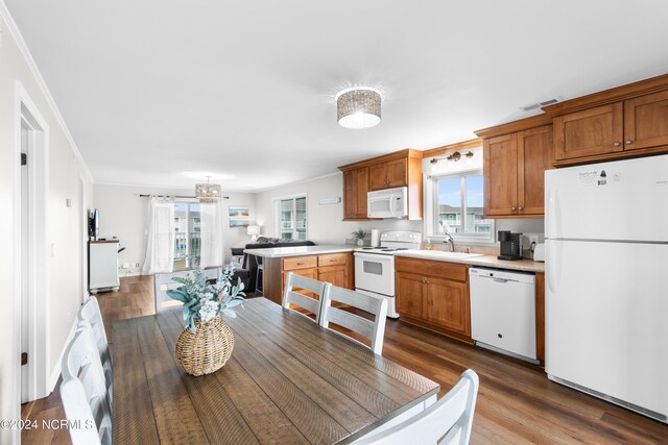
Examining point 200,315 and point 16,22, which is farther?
point 16,22

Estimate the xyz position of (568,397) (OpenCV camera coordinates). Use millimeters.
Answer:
(1695, 1268, 2230)

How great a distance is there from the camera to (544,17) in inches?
58.1

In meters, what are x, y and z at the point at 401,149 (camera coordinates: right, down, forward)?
(0.90, -0.97, 4.11)

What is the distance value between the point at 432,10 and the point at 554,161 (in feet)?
6.07

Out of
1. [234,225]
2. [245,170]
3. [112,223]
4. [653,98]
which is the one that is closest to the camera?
[653,98]

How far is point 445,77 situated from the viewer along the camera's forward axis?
2.09 m

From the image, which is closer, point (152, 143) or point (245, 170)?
point (152, 143)

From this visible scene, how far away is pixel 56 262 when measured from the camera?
2641 millimetres

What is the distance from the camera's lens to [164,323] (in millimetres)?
1636

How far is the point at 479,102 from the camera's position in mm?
2521

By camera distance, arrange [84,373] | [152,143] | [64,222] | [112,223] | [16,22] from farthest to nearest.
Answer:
[112,223] → [152,143] → [64,222] → [16,22] → [84,373]

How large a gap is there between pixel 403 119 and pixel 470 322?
2.13 m

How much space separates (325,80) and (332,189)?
3.95m

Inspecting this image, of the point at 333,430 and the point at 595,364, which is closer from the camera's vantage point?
the point at 333,430

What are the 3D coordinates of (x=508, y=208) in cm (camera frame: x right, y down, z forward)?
(175, -14, 309)

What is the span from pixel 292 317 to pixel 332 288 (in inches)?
11.1

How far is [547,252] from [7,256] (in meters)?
3.44

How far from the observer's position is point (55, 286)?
101 inches

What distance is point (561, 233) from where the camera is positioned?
2.37 metres

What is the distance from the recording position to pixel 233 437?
0.76m

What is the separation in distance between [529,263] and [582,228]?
75 cm

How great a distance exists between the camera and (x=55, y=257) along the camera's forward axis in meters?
2.59
